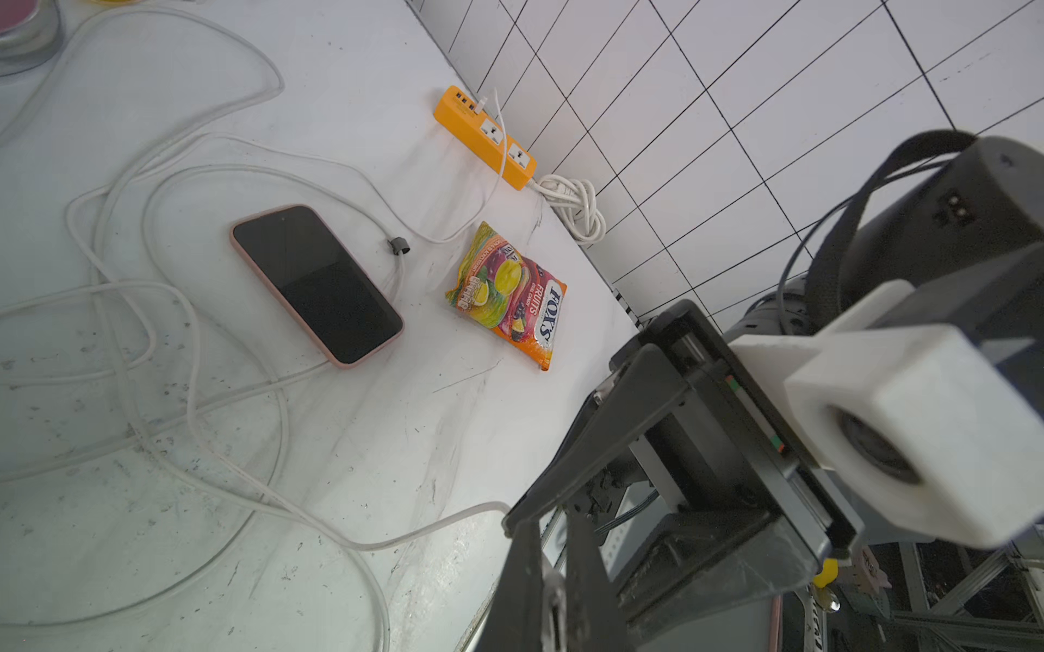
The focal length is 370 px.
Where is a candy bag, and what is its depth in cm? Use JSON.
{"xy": [509, 293], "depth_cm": 44.1}
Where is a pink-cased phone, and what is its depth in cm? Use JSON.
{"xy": [342, 365], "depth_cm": 32.1}
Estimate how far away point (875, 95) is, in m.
0.41
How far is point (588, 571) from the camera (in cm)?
7.3
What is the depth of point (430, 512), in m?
0.33
